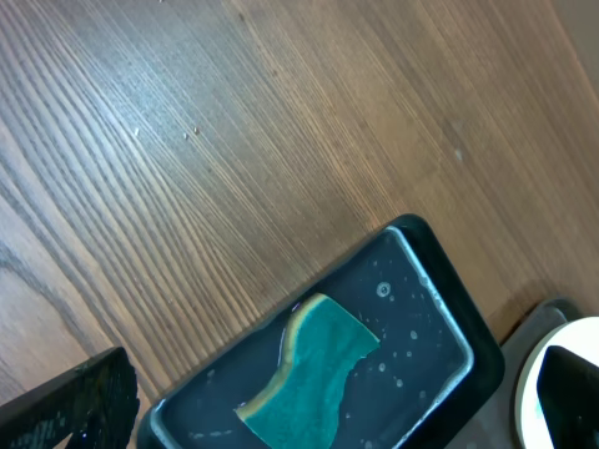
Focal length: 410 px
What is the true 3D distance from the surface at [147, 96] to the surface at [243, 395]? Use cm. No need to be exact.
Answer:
24 centimeters
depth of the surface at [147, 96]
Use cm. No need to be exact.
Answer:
32 centimeters
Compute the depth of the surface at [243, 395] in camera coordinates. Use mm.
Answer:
316 millimeters
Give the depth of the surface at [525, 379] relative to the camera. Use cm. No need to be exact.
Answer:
40 centimeters
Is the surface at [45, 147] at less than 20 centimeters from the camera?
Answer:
no
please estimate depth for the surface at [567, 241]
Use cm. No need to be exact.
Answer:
45 centimeters
